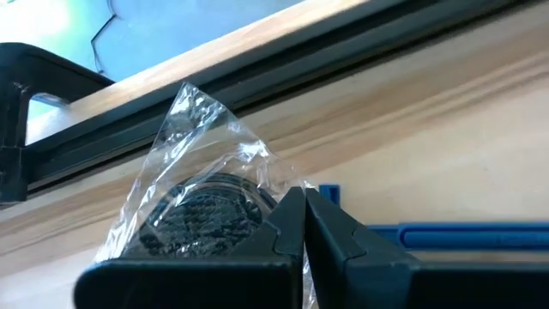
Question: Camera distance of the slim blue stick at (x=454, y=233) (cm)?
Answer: 10.4 centimeters

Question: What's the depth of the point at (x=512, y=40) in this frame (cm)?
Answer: 11.0 centimeters

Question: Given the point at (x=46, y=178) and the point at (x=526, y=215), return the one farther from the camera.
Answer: the point at (x=46, y=178)

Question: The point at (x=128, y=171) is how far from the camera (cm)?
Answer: 14.1 centimeters

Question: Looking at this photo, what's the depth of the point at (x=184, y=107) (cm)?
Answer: 12.6 centimeters

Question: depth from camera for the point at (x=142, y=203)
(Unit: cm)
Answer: 12.8 centimeters

